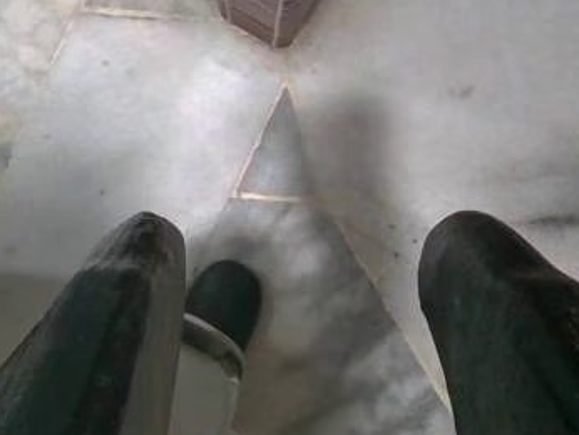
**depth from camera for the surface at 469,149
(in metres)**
0.654 m

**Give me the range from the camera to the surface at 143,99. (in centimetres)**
63.6 cm

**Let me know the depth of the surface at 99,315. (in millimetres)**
69 mm

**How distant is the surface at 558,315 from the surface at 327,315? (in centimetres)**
57.8 cm

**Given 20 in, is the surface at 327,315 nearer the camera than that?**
no

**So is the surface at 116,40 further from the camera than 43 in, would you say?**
no

